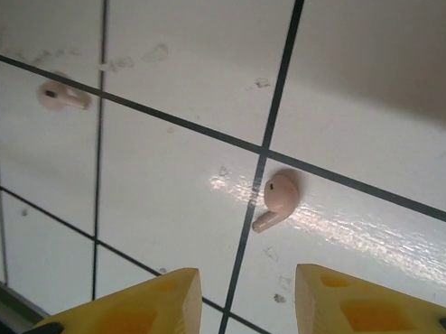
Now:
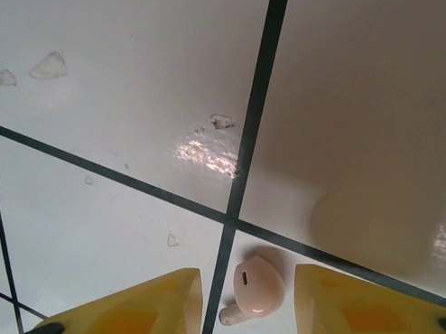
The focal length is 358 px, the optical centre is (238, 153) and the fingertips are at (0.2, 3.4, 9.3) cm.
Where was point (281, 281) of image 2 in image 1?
[296, 192]
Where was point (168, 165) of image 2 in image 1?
[226, 115]
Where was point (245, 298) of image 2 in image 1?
[271, 198]
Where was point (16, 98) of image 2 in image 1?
[131, 76]
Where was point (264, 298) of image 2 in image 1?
[284, 200]
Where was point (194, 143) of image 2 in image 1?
[243, 98]
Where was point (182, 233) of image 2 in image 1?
[231, 164]
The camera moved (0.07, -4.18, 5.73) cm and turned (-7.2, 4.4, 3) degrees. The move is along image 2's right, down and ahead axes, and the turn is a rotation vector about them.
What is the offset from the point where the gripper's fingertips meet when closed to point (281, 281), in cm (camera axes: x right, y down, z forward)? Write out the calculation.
Same point in image 1: (296, 192)
Lens distortion: small
Without the rotation = (296, 192) rotated by (7.2, -4.4, -3) degrees = (269, 144)
Disparity in y = 144 - 281 = -137 px
Pixels from centre = 144 - 153 = -9 px
Depth = (focal length × move down - pixels from centre × move ahead) / disparity = (358 × (-4.18) - (-9) × 5.73) / (-137) = (-1496.44 - (-51.57)) / (-137) = -1444.87 / (-137) = 10.5 cm
Right of the camera = (x - centre x) × depth / focal length = (281 - 238) × 10.5 / 358 = 1.3 cm
Down from the camera = (y - centre y) × depth / focal length = (281 - 153) × 10.5 / 358 = 3.8 cm
Offset = (right, down, depth) - fingertips = (1.3, 3.8, 10.5) - (0.2, 3.4, 9.3) = (1.1, 0.4, 1.2) cm
Between the fingers? maybe
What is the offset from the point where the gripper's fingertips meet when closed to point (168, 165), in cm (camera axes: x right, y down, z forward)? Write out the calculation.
Same point in image 1: (226, 115)
Lens distortion: small
Without the rotation = (226, 115) rotated by (7.2, -4.4, -3) degrees = (195, 70)
Disparity in y = 70 - 165 = -95 px
Pixels from centre = 70 - 153 = -83 px
Depth = (focal length × move down - pixels from centre × move ahead) / disparity = (358 × (-4.18) - (-83) × 5.73) / (-95) = (-1496.44 - (-475.59)) / (-95) = -1020.85 / (-95) = 10.7 cm
Right of the camera = (x - centre x) × depth / focal length = (168 - 238) × 10.7 / 358 = -2.1 cm
Down from the camera = (y - centre y) × depth / focal length = (165 - 153) × 10.7 / 358 = 0.4 cm
Offset = (right, down, depth) - fingertips = (-2.1, 0.4, 10.7) - (0.2, 3.4, 9.3) = (-2.3, -3.0, 1.4) cm
Between the fingers? no
